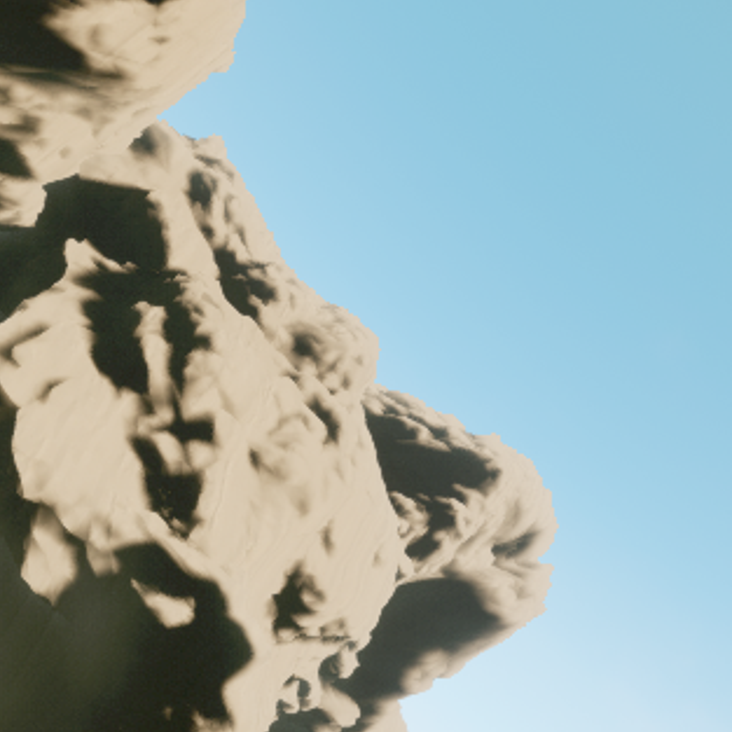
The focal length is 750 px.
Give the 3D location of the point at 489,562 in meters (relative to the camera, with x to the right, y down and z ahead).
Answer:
(11.75, 18.98, 69.35)

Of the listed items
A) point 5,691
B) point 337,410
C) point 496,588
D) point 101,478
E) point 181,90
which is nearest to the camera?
point 5,691

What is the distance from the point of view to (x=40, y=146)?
128ft

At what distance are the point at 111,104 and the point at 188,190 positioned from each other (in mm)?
18446

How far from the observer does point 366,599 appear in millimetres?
42792

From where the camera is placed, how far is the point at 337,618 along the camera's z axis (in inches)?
1599

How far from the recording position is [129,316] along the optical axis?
135ft

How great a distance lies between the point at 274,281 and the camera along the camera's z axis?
54.5m

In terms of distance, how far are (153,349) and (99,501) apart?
1050cm

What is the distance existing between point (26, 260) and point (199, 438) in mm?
19261

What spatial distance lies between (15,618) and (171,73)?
2431 cm

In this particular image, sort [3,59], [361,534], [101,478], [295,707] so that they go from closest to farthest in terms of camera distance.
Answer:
[101,478] → [3,59] → [361,534] → [295,707]

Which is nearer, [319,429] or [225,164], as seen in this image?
[319,429]

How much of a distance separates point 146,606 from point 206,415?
12.5 metres

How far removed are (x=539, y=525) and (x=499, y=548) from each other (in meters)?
4.44

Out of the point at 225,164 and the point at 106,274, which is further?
the point at 225,164

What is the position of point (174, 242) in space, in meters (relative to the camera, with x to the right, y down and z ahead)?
(-12.06, -7.21, 48.69)

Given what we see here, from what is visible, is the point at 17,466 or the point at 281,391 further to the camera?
the point at 281,391

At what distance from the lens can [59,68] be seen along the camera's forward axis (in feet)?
112

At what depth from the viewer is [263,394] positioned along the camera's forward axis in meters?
42.5

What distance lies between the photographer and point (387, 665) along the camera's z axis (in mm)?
70528

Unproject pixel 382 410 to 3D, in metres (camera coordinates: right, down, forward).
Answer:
(1.32, 4.32, 65.09)

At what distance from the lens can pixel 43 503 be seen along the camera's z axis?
28.0 m
